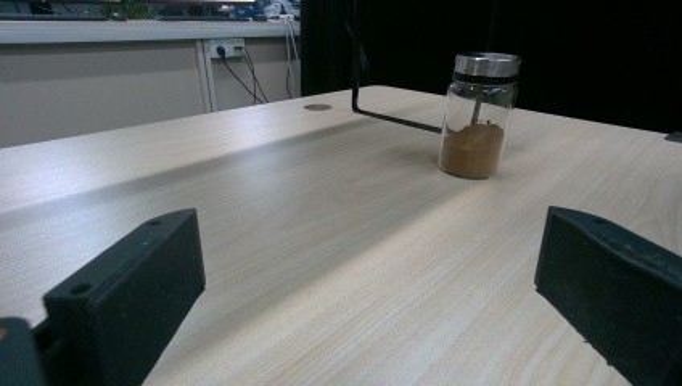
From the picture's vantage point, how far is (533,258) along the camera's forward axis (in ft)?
0.732

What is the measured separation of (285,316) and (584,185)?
30.4 cm

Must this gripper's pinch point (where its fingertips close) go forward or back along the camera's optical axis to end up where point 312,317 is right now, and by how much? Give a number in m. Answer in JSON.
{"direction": "forward", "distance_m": 0.064}

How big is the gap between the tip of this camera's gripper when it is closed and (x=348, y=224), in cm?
14.5

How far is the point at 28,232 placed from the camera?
242 mm

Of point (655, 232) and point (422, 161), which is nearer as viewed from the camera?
point (655, 232)

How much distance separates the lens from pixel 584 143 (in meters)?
0.435

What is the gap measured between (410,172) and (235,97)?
5.173 feet

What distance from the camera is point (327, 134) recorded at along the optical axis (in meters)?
0.457

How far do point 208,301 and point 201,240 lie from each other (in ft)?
0.202

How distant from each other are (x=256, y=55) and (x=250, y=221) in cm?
169.3

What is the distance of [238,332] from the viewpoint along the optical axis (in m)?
0.169

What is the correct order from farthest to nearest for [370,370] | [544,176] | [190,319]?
[544,176] > [190,319] > [370,370]

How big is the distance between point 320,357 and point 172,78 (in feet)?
5.408

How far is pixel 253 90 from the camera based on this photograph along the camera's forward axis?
179.7 centimetres

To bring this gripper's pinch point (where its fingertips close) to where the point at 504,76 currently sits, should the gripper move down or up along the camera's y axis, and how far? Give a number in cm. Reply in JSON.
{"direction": "up", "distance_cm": 10.5}

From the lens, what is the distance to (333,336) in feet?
0.548

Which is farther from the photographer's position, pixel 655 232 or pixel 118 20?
pixel 118 20

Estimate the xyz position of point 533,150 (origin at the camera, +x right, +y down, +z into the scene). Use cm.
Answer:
(22.8, -5.1, 41.1)

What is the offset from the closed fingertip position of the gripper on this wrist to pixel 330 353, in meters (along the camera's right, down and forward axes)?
(-0.014, 0.065, 0.045)

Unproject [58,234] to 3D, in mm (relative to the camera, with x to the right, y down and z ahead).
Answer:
(-197, 28, 241)

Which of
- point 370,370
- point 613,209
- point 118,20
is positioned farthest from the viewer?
point 118,20

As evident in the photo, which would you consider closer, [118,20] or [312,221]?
[312,221]

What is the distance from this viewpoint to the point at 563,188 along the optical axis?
31.8cm

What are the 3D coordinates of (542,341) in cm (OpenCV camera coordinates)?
(9.7, 7.1, 16.6)

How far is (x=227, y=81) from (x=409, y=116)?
54.65 inches

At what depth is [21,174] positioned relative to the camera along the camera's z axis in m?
0.330
